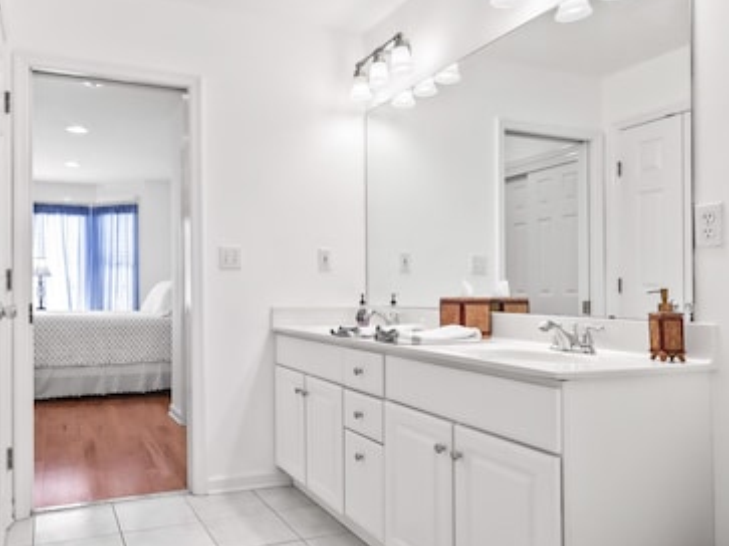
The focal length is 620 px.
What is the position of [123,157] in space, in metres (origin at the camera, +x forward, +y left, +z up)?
(6.56, 2.62, 1.25)

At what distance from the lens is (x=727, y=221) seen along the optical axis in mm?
1651

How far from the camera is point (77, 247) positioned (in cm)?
791

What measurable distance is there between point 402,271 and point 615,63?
1330 mm

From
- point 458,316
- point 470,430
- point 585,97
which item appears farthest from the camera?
point 458,316

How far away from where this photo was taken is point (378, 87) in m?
3.09

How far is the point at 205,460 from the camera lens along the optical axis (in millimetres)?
2835

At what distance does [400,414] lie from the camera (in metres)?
1.92

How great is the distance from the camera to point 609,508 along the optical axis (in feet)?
4.55

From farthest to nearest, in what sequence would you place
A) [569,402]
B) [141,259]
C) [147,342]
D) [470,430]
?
1. [141,259]
2. [147,342]
3. [470,430]
4. [569,402]

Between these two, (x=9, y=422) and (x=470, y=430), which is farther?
(x=9, y=422)

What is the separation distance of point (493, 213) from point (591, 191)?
483mm

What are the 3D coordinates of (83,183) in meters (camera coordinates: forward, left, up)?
(7.87, 3.70, 1.17)

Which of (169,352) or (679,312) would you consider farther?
(169,352)

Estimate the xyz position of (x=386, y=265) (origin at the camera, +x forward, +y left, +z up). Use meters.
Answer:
(3.13, -0.10, 0.03)

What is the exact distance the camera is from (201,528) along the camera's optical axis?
2.39 m

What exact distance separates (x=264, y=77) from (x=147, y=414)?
2853mm

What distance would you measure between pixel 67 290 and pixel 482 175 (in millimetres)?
6916

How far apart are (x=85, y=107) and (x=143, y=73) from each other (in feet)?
8.03

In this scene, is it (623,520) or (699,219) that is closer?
(623,520)

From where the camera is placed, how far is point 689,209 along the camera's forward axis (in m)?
1.74

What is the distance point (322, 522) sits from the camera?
2.50 metres

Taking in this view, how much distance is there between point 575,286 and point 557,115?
0.57 metres
